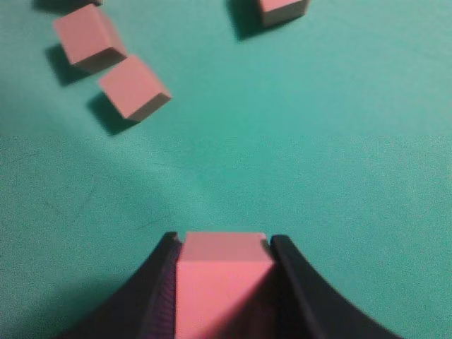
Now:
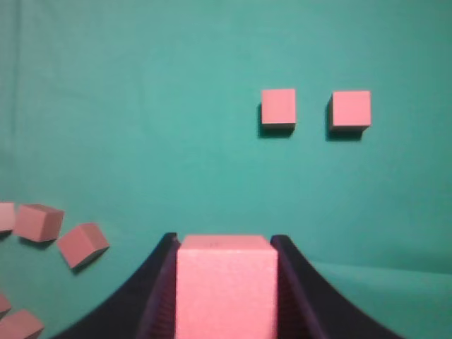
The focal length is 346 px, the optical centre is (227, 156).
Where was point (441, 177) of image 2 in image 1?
out of view
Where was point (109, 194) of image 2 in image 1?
out of view
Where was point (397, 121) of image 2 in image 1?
out of view
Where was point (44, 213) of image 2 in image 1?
out of view
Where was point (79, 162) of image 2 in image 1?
out of view
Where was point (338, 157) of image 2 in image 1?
out of view
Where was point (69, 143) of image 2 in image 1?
out of view
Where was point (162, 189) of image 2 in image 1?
out of view
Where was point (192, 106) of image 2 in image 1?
out of view
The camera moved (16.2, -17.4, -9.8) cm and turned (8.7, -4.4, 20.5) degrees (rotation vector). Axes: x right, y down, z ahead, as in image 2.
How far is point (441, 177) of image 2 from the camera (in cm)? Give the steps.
In image 1: out of view, so can't triangulate
Estimated depth ~ 30.5 cm
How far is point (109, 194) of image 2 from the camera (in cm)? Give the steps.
In image 1: out of view, so can't triangulate
Estimated depth ~ 35.6 cm
